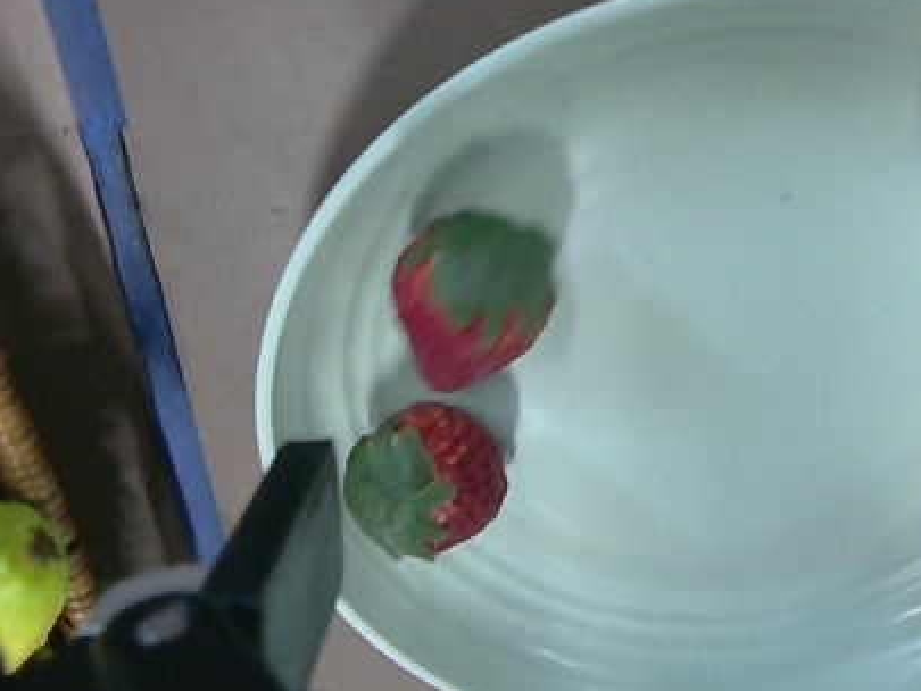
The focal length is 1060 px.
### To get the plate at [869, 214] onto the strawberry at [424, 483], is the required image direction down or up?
Down.

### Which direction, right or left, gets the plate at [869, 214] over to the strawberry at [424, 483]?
Left.

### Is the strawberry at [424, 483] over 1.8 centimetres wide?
Yes.

